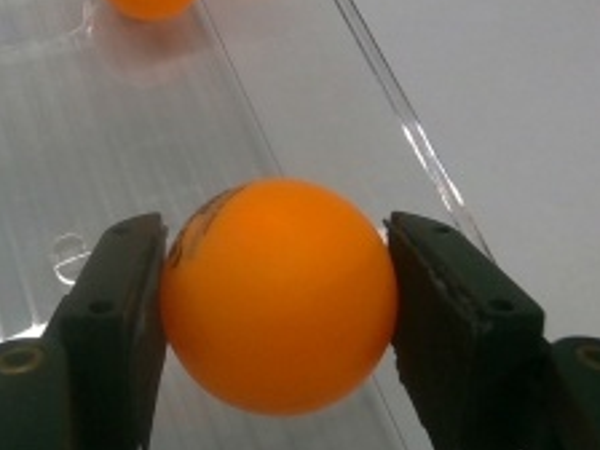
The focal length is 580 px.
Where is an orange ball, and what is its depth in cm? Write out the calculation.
Location: (277, 295)
Edge pixels: (185, 362), (379, 233)
Span in pixels = √((379 - 185)² + (362 - 233)²) = 233 px
Physical span ≈ 3.6 cm
Distance from the camera = focal length · physical span / span in pixels = 580 · 3.6 / 233 = 9.0 cm
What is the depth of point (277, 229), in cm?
8.5
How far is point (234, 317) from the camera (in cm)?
8.3
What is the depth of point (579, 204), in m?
0.228
